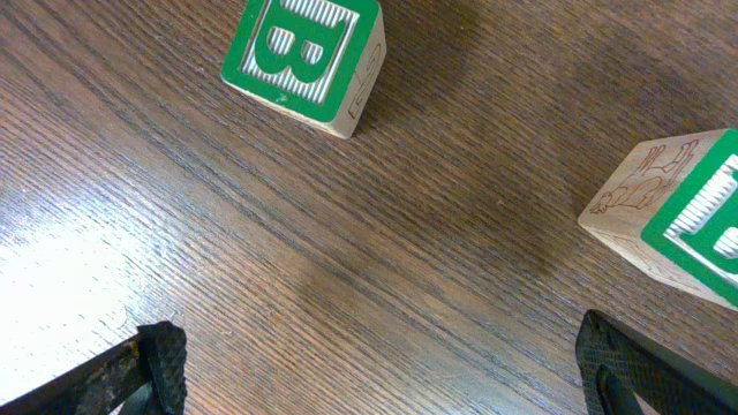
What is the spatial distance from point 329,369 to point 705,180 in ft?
0.370

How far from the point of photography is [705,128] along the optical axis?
0.107m

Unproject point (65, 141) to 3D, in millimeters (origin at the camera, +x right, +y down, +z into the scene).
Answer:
(-105, -23, 127)

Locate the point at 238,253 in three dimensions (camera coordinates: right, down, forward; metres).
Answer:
(-0.044, 0.015, 0.123)

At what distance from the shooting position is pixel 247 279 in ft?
0.405

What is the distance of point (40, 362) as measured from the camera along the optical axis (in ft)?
0.437

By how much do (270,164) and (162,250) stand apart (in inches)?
1.89

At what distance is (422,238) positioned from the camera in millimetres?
117

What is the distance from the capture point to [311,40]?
0.086m

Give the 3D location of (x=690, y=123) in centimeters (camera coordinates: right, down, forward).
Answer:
(9.3, -2.4, 10.7)

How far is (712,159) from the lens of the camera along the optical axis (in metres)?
0.080

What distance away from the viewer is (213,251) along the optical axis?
0.407 ft

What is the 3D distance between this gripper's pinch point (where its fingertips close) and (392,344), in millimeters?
28

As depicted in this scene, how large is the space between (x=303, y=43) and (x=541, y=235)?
0.086 meters

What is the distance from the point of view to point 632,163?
10.5 cm

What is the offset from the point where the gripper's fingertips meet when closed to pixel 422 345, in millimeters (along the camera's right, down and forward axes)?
(18, 10, 24)

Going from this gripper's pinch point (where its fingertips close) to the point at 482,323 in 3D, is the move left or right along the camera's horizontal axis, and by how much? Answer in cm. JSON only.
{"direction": "right", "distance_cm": 3.6}

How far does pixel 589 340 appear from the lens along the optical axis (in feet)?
0.259

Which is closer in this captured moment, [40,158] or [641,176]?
[641,176]

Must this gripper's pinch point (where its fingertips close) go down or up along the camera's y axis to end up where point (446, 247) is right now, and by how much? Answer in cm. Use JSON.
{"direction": "up", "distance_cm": 2.2}

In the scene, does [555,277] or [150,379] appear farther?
[555,277]

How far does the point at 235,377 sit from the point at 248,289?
0.102 ft

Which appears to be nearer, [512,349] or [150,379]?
[150,379]

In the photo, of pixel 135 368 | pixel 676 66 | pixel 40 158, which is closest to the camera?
pixel 135 368

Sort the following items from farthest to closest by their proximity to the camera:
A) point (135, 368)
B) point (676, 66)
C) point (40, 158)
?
point (40, 158) → point (676, 66) → point (135, 368)

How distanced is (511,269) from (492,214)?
0.018 meters

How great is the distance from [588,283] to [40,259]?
18.3 cm
